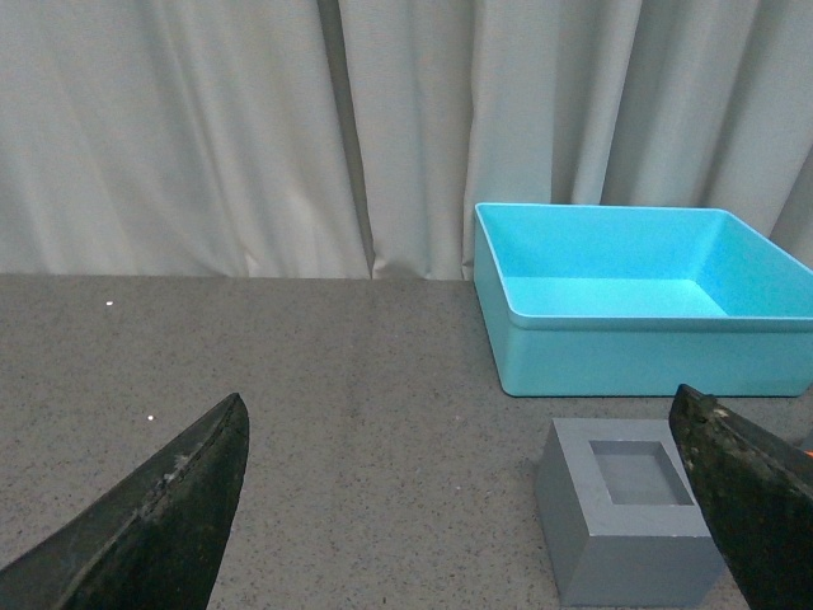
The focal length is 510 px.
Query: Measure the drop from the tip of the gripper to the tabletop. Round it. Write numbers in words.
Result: Twenty-six centimetres
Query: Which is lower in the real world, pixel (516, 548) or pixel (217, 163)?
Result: Pixel (516, 548)
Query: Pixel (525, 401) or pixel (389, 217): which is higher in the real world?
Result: Pixel (389, 217)
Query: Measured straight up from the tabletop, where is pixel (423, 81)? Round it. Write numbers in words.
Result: Twenty-four centimetres
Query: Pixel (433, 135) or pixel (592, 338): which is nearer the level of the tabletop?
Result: Pixel (592, 338)
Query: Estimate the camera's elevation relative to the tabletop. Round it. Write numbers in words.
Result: Thirty-three centimetres
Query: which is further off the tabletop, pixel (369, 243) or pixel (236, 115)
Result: Pixel (236, 115)
